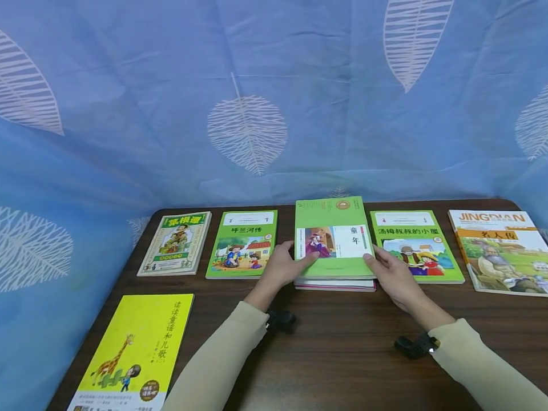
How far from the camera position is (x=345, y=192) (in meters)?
0.720

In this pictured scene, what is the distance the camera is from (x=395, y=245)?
2.040ft

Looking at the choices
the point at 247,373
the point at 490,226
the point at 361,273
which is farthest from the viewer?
the point at 490,226

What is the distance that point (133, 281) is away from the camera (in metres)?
0.643

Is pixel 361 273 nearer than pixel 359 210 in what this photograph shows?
Yes

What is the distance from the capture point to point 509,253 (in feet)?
1.878

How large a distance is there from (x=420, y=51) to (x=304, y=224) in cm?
41.9

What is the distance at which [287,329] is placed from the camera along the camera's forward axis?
0.532 metres

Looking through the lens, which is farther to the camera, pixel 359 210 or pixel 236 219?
pixel 236 219

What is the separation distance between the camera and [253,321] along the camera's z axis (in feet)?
1.434

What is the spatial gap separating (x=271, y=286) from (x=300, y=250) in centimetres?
14.1

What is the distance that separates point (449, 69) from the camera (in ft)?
1.471

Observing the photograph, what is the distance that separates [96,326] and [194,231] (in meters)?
0.298

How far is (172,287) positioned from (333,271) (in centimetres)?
36.2

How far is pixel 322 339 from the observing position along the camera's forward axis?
51.0cm

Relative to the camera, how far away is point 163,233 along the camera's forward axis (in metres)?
0.741

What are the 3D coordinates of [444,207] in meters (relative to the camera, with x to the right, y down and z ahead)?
(0.497, 0.008, 0.781)

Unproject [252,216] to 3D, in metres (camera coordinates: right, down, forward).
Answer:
(-0.058, 0.035, 0.742)

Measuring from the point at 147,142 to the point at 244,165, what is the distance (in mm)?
209

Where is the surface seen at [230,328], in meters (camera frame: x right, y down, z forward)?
(-0.067, 0.214, 0.427)

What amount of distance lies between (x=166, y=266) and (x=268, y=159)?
37.2 cm

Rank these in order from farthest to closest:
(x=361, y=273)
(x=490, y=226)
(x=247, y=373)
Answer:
(x=490, y=226), (x=361, y=273), (x=247, y=373)

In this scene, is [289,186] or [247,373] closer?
[247,373]
